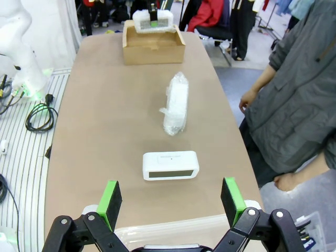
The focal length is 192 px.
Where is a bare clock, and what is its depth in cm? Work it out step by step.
Location: (171, 166)
Opposite edges: (142, 167), (198, 164)
Size in pixels = √((198 - 142)² + (167 - 164)²) = 56 px
Actual size ≈ 13.1 cm
Distance from the camera = focal length · actual size / size in pixels = 192 · 13.1 / 56 = 44.9 cm
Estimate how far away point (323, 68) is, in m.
0.40
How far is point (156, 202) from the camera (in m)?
0.46
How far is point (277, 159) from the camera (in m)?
0.63
